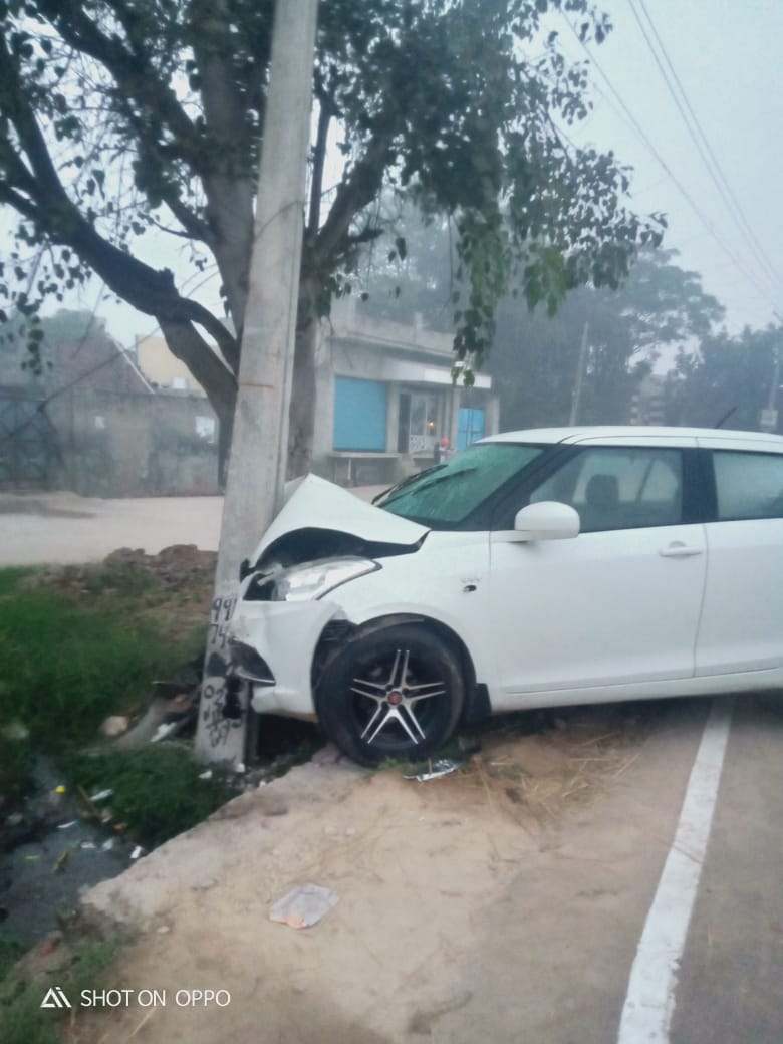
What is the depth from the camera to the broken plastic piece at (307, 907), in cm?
318.4
